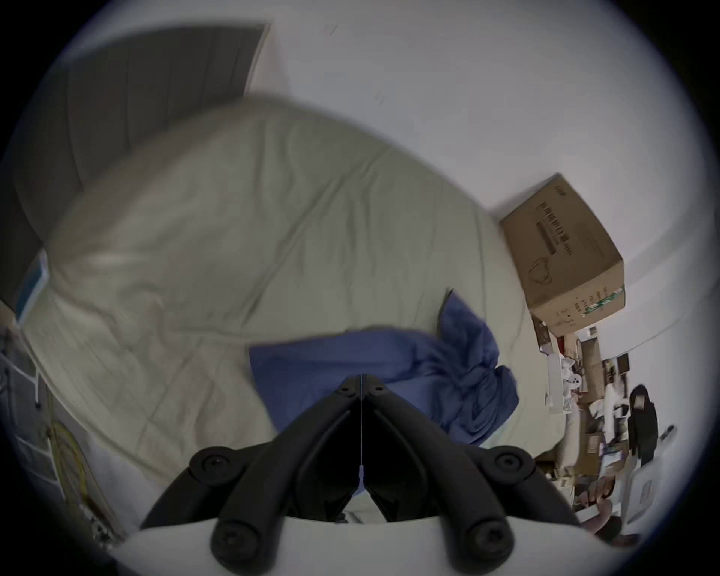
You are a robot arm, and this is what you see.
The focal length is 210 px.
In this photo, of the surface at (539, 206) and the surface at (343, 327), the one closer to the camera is the surface at (343, 327).
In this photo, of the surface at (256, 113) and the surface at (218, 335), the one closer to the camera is the surface at (218, 335).
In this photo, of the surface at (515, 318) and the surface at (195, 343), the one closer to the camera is the surface at (195, 343).
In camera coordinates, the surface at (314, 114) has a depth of 63 centimeters.
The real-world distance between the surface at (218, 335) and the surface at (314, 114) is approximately 84 centimeters.
